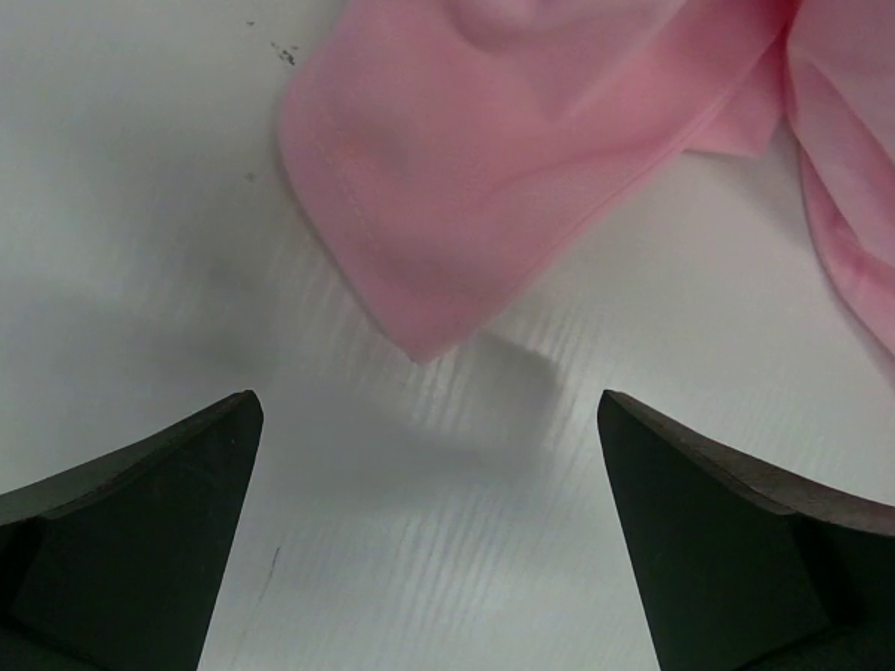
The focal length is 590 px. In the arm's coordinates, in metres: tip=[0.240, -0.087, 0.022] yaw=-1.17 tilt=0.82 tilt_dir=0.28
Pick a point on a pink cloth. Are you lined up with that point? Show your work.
Pink cloth: at (478, 110)
Spot straight below the gripper: (421, 393)
Error right in the image: about 0.016 m
Error up in the image: about 0.078 m
Image right, in the arm's axes = (cos(yaw), sin(yaw)) = (cos(-1.17), sin(-1.17)) = (0.390, -0.921)
Image up, in the arm's axes = (-sin(yaw), cos(yaw)) = (0.921, 0.390)
Move = error right * image right + error up * image up = 0.016 * (0.390, -0.921) + 0.078 * (0.921, 0.390) = (0.078, 0.016) m
New position = tip + move = (0.240, -0.087) + (0.078, 0.016) = (0.318, -0.071) m
Length of the move = sqrt(0.078^2 + 0.016^2) = 0.080 m
Lined up (within 0.02 m)? 0.080 >= 0.02, so no
